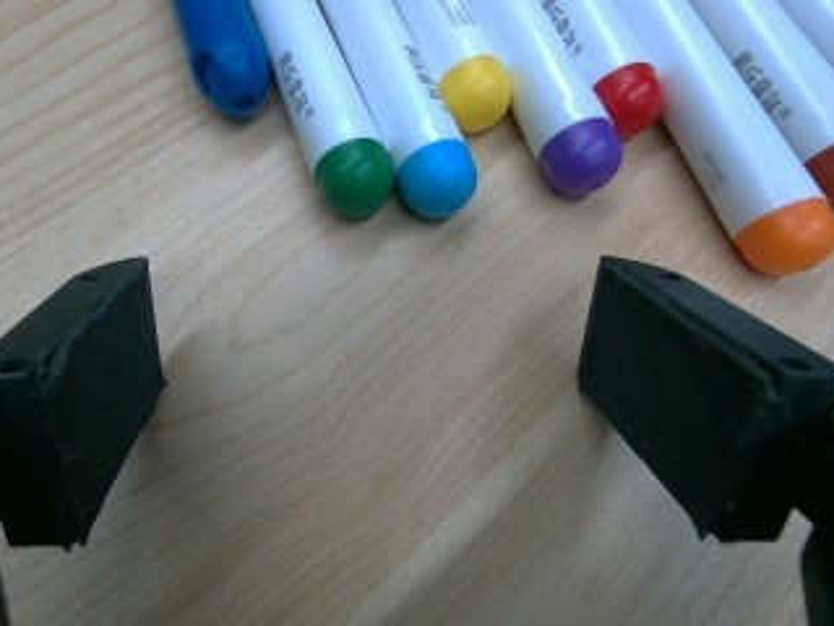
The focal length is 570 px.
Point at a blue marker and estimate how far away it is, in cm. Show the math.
Location: (222, 40)
Endpoints: (190, 64), (263, 44)
Size in the image = √((263 - 190)² + (64 - 44)²) = 76 px
True size ≈ 1.6 cm
Depth = focal length · true size / size in the image = 570 · 1.6 / 76 = 12.0 cm
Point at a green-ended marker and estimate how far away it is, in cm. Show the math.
Location: (345, 152)
Endpoints: (289, 118), (356, 87)
Size in the image = √((356 - 289)² + (118 - 87)²) = 74 px
True size ≈ 1.5 cm
Depth = focal length · true size / size in the image = 570 · 1.5 / 74 = 11.6 cm
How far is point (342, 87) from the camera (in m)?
0.11
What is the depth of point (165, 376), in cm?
10.2
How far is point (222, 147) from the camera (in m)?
0.12
